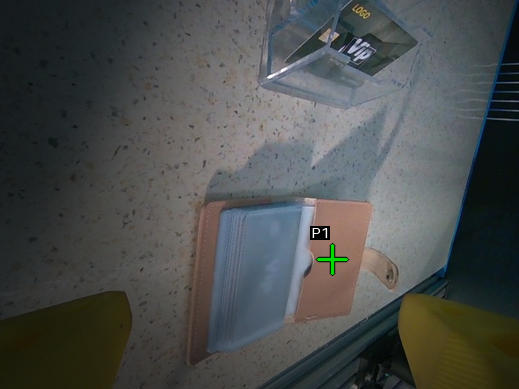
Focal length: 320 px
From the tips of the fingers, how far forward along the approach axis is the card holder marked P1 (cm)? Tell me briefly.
Something like 14.1 cm.
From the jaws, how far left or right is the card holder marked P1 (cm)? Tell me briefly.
Should be 5.7 cm right.
